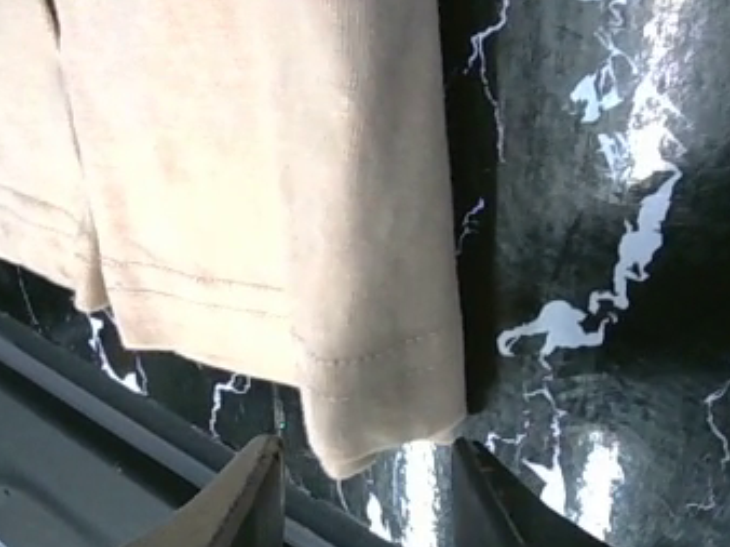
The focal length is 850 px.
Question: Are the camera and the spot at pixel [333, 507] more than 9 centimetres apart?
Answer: Yes

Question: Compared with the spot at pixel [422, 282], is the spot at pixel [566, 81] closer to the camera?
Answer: Yes

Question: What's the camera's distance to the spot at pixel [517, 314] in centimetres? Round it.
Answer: The distance between the camera and the spot at pixel [517, 314] comes out to 15 centimetres.

